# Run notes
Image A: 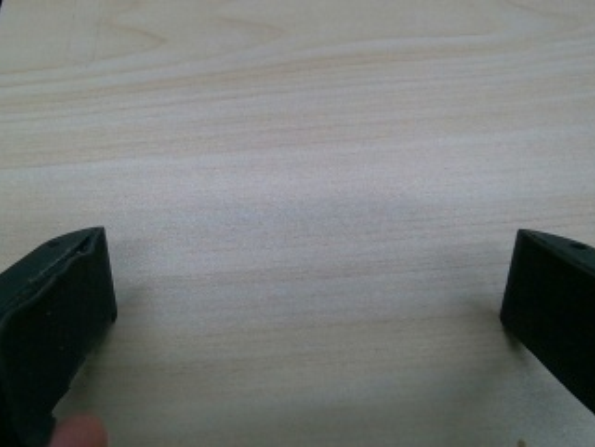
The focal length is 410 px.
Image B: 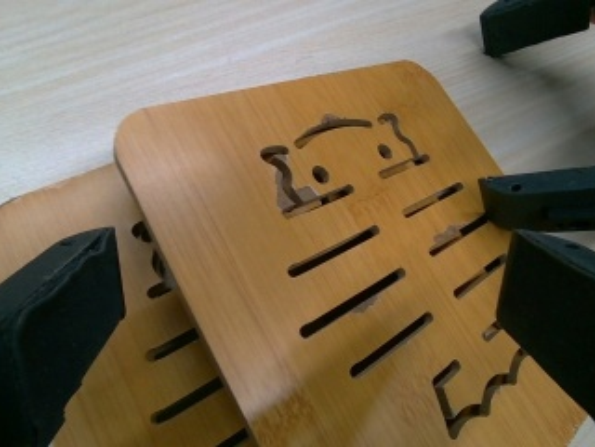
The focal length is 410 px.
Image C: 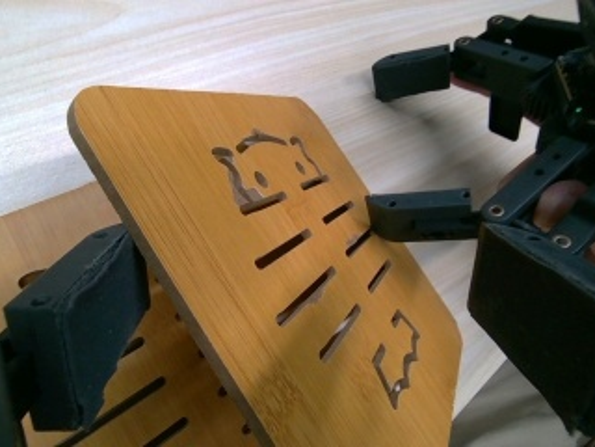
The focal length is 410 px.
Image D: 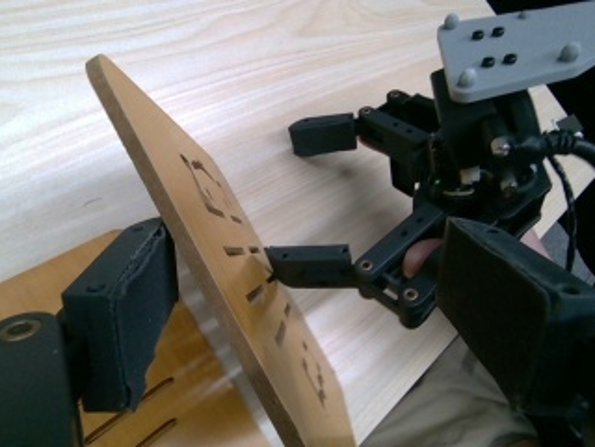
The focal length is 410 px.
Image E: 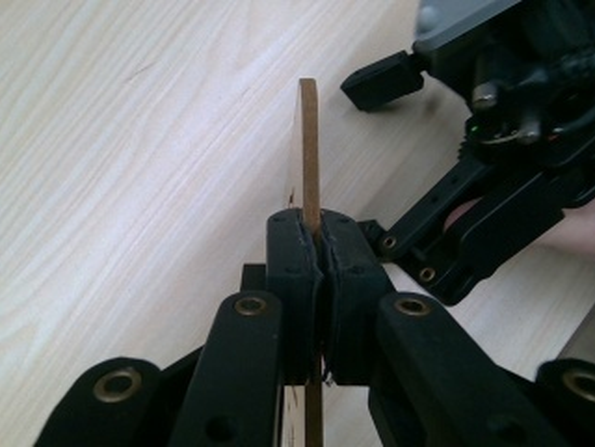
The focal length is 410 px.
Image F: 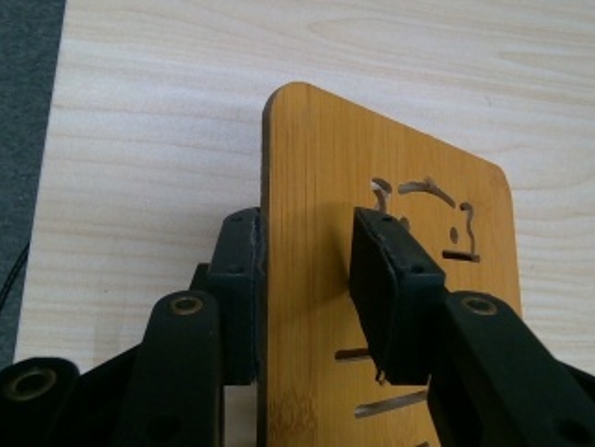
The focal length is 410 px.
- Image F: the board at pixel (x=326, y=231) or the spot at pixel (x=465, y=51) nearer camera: the board at pixel (x=326, y=231)
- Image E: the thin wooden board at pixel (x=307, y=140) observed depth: 108 mm
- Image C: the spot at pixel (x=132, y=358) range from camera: 124 mm
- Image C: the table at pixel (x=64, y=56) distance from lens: 162 mm
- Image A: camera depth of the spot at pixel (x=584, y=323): 70 mm
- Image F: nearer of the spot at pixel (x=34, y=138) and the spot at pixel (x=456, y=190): the spot at pixel (x=456, y=190)
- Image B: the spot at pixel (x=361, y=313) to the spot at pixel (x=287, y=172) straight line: 47 mm
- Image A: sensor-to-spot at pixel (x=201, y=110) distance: 122 mm
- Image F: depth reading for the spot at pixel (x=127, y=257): 150 mm
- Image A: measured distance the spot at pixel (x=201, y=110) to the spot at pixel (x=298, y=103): 30 mm
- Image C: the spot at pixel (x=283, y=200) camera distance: 138 mm
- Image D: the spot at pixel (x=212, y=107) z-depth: 248 mm
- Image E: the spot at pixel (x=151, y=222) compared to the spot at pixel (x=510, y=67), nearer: the spot at pixel (x=510, y=67)
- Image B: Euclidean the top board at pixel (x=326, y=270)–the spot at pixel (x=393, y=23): 138 mm
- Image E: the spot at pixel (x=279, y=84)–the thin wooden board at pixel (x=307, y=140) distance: 161 mm
